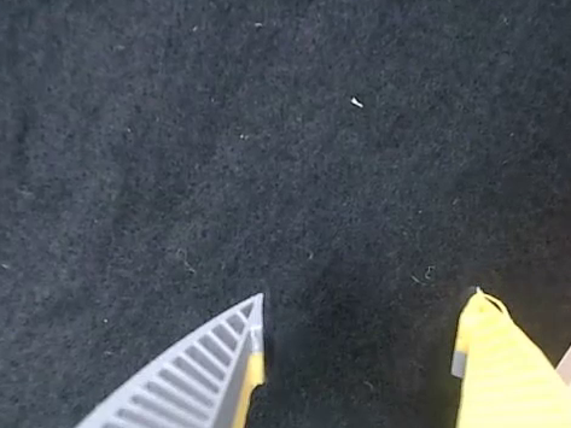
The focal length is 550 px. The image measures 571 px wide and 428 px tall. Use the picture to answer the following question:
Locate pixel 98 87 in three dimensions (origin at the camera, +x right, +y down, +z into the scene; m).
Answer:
(-0.049, -0.033, 0.146)

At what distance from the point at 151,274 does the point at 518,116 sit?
0.355ft

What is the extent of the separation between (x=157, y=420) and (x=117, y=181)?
0.238 ft

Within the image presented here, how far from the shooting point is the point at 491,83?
15.0 centimetres

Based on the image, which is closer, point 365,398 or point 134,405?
point 134,405

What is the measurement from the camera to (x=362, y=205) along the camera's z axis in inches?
5.85

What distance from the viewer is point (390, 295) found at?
0.149 m

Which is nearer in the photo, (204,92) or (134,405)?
(134,405)

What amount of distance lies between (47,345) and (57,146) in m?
0.052

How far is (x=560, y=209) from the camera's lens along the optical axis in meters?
0.151

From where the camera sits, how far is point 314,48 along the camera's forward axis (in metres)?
0.148

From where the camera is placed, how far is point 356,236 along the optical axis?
0.149m

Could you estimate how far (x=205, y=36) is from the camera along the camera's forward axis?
0.482 ft

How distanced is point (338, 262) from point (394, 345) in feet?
0.091

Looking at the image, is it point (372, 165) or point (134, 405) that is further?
point (372, 165)

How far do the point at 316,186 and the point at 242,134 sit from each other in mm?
24

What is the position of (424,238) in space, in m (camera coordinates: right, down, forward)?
(0.038, 0.007, 0.149)

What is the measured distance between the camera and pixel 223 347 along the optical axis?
0.113m

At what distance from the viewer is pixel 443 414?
150 mm

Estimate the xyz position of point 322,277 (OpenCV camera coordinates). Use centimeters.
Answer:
(1.0, 1.7, 14.8)
